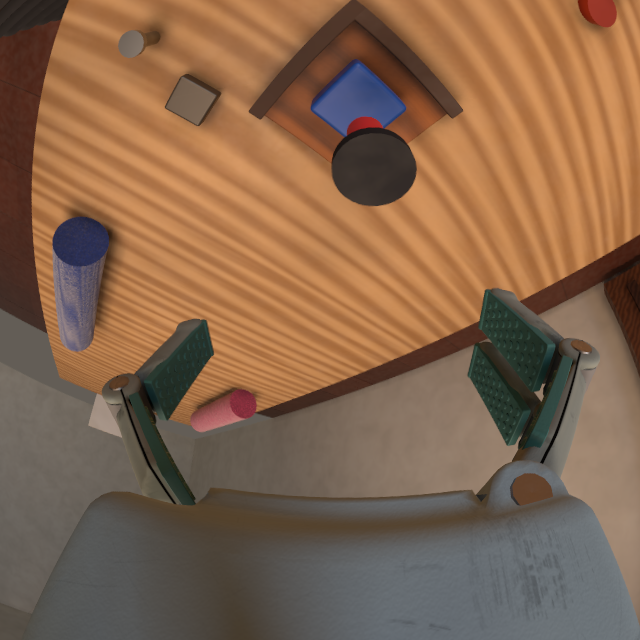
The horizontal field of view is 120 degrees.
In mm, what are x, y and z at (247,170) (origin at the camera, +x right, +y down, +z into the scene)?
(-109, -226, 414)

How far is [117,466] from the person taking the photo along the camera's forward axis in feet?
16.302

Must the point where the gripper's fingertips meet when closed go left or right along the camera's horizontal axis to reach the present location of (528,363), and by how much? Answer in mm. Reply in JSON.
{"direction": "right", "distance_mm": 58}

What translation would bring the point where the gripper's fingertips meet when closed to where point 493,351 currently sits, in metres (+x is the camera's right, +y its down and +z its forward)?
(0.065, 0.007, -0.014)

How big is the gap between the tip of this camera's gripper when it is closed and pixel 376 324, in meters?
0.631

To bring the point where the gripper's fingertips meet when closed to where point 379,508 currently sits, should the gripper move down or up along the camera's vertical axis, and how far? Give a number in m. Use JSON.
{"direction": "down", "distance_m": 0.021}

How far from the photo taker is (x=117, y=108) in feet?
0.987

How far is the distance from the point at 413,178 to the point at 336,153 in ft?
0.189

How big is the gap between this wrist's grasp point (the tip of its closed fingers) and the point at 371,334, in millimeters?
670

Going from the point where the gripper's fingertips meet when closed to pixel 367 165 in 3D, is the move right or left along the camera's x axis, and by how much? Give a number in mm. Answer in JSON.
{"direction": "right", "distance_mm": 22}

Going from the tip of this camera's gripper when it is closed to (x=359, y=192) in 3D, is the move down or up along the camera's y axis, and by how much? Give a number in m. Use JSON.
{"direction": "up", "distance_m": 0.100}

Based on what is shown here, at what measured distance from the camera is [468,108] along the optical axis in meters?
0.307

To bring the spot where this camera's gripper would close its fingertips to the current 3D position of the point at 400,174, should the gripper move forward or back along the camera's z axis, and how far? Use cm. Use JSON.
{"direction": "forward", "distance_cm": 6.2}

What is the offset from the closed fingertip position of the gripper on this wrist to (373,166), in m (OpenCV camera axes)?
(0.027, -0.112, 0.059)

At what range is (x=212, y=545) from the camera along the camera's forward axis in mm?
29

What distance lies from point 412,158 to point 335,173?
55mm

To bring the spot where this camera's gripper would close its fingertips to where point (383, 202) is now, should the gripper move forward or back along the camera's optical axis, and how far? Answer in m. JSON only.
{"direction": "forward", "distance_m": 0.084}

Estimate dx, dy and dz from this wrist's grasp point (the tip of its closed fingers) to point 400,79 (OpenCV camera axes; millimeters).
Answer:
(88, -299, 151)

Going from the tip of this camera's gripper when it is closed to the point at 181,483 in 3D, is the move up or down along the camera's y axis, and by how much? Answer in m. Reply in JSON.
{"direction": "down", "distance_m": 0.032}

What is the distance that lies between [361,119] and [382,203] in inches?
3.29
